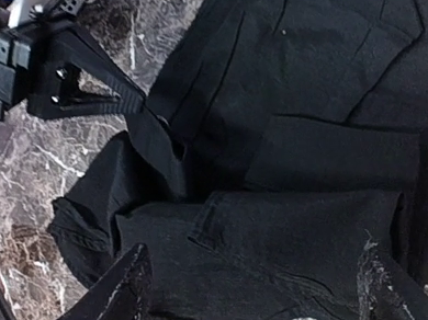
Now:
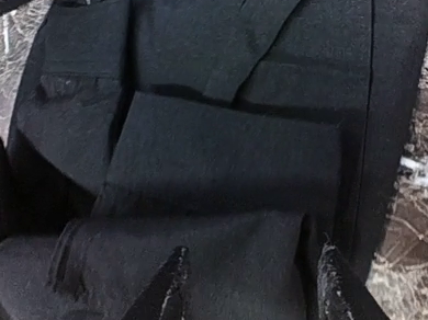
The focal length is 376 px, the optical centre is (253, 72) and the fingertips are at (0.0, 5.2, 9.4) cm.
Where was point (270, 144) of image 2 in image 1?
[372, 151]
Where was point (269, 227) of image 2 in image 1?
[375, 200]
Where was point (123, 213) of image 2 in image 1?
[261, 188]
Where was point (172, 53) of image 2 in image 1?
[299, 82]
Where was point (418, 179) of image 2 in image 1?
out of view
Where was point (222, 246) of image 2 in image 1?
[339, 212]
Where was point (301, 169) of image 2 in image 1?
[394, 169]
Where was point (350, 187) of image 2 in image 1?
[427, 186]
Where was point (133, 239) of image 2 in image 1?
[268, 204]
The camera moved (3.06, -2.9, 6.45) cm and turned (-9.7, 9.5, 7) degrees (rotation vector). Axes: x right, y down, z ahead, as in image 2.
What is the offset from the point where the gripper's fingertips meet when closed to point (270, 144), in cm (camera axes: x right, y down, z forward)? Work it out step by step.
In image 1: (372, 151)
Lens distortion: small
Without the rotation = (372, 151) rotated by (9.7, -9.5, -7) degrees = (309, 74)
Parallax in y = 74 - 144 = -70 px
Pixels from centre = 74 - 72 = 2 px
Depth = (focal length * move down - pixels from centre * move ahead) / parallax = (376 * (-2.9) - 2 * 6.45) / (-70) = (-1090.4 - 12.9) / (-70) = -1103.3 / (-70) = 15.8 cm
Right of the camera = (x - centre x) * depth / focal length = (270 - 253) * 15.8 / 376 = 0.7 cm
Down from the camera = (y - centre y) * depth / focal length = (144 - 72) * 15.8 / 376 = 3.0 cm
From the fingertips = (right, down, depth) - fingertips = (0.7, 3.0, 15.8) - (0.0, 5.2, 9.4) = (0.7, -2.2, 6.4) cm
Would closing now pinch that exact spot? no
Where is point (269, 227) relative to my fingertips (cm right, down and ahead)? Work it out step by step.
In image 1: (375, 200)
Lens distortion: noticeable, but triangulation still works here
Without the rotation = (375, 200) rotated by (9.7, -9.5, -7) degrees = (315, 118)
Parallax in y = 118 - 227 = -109 px
Pixels from centre = 118 - 72 = 46 px
Depth = (focal length * move down - pixels from centre * move ahead) / parallax = (376 * (-2.9) - 46 * 6.45) / (-109) = (-1090.4 - 296.7) / (-109) = -1387.1 / (-109) = 12.7 cm
Right of the camera ≈ 0.6 cm
Down from the camera ≈ 5.6 cm
From the fingertips = (right, down, depth) - fingertips = (0.6, 5.6, 12.7) - (0.0, 5.2, 9.4) = (0.6, 0.4, 3.3) cm
Would closing now pinch that exact spot? no
